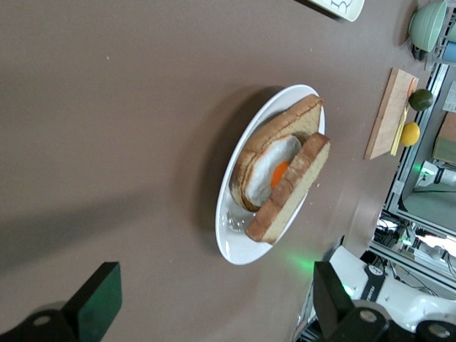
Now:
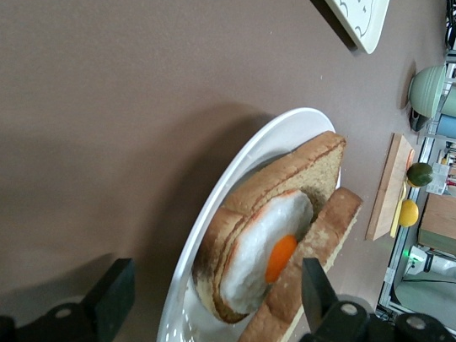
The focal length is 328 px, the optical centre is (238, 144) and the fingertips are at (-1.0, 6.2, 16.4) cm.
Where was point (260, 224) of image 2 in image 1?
[265, 157]
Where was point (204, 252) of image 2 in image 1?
[235, 172]
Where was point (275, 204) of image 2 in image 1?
[274, 145]
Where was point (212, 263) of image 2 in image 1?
[240, 179]
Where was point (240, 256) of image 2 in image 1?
[255, 174]
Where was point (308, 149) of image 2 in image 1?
[297, 108]
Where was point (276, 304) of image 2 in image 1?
[275, 198]
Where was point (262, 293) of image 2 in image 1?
[269, 194]
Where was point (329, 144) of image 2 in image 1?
[310, 104]
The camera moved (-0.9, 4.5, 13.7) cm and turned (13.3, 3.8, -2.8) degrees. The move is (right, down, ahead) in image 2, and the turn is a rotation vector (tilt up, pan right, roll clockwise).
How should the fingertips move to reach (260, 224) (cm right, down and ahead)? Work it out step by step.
Same point in image 1: (265, 157)
Lens distortion: small
With the camera's turn undone = (265, 157) rotated by (-13.3, -3.8, 2.8) degrees = (241, 236)
Disparity in x = 241 - 260 = -19 px
Pixels from centre = 241 - 238 = 3 px
Depth = (focal length · move right - pixels from centre · move ahead) / disparity = (328 · (-0.9) - 3 · 13.7) / (-19) = (-295.2 - 41.1) / (-19) = -336.3 / (-19) = 17.7 cm
Right of the camera = (x - centre x) · depth / focal length = (260 - 238) · 17.7 / 328 = 1.2 cm
Down from the camera = (y - centre y) · depth / focal length = (224 - 144) · 17.7 / 328 = 4.3 cm
From the fingertips = (right, down, depth) - fingertips = (1.2, 4.3, 17.7) - (-1.0, 6.2, 16.4) = (2.2, -1.9, 1.3) cm
Between the fingers? maybe
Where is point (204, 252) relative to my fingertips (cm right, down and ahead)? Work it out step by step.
Same point in image 1: (235, 172)
Lens distortion: small
With the camera's turn undone = (235, 172) rotated by (-13.3, -3.8, 2.8) degrees = (209, 251)
Disparity in x = 209 - 204 = 5 px, too small to triangulate
Depth ≈ 16.0 cm
Right of the camera = (x - centre x) · depth / focal length = (204 - 238) · 16.0 / 328 = -1.7 cm
Down from the camera = (y - centre y) · depth / focal length = (252 - 144) · 16.0 / 328 = 5.3 cm
From the fingertips = (right, down, depth) - fingertips = (-1.7, 5.3, 16.0) - (-1.0, 6.2, 16.4) = (-0.7, -0.9, -0.4) cm
Between the fingers? maybe
